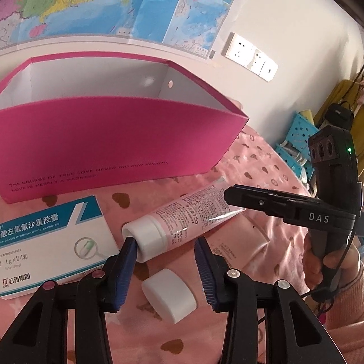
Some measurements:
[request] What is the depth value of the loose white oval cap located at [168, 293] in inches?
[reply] Estimated at 3.8in.
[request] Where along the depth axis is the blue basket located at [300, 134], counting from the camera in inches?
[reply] Depth: 26.9in.
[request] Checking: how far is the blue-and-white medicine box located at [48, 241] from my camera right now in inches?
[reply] It's about 3.8in away.
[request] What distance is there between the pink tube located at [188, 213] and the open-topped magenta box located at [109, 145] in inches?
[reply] Straight line: 3.5in.
